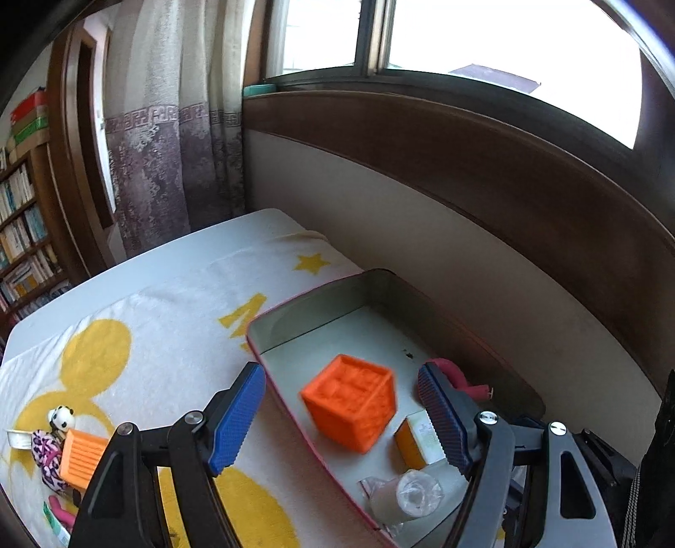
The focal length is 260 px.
**How far back from the lens is pixel (359, 342)? No need to be exact.**
289 mm

**In terms of distance to the camera, which is greater: pixel (394, 205) or pixel (206, 333)?**
pixel (394, 205)

**Depth to pixel (429, 331), please. No need to be exact.**
281 mm

**Give me the depth of pixel (236, 351). No need to be exact.**
271 mm

**Is the separation between pixel (411, 378) and the camera under 400 mm? Reply YES or NO.**
YES

**Work out how far pixel (136, 322) is from the camera's viewpoint. No need to be exact.**
282 mm

